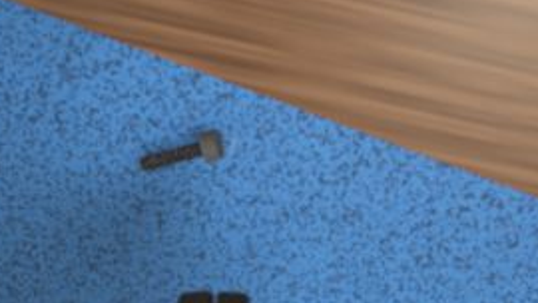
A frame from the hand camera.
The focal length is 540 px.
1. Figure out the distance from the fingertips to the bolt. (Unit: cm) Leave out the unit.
4.6
